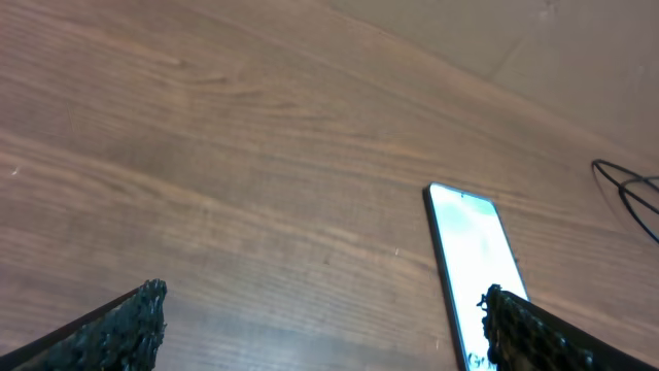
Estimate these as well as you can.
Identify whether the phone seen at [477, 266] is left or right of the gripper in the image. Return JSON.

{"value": "right"}

